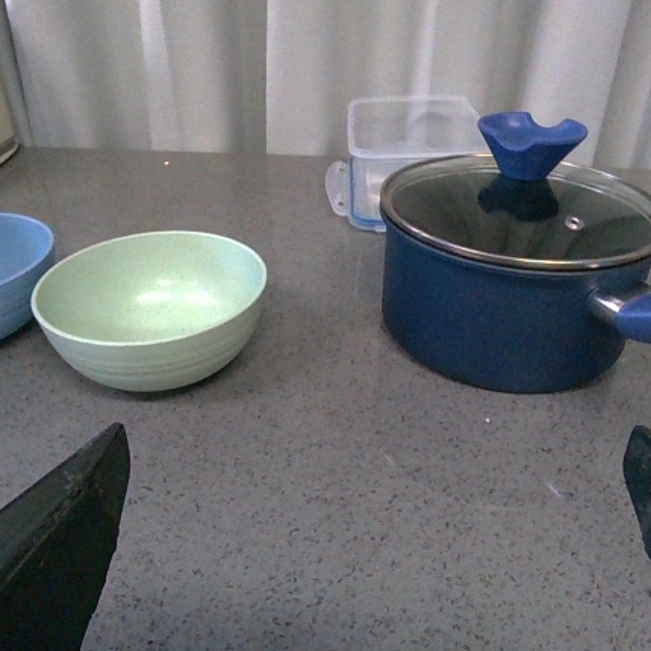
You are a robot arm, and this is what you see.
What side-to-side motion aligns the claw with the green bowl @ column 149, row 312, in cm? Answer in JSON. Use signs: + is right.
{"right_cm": -12.1}
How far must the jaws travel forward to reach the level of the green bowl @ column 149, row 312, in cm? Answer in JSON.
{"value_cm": 27.3}
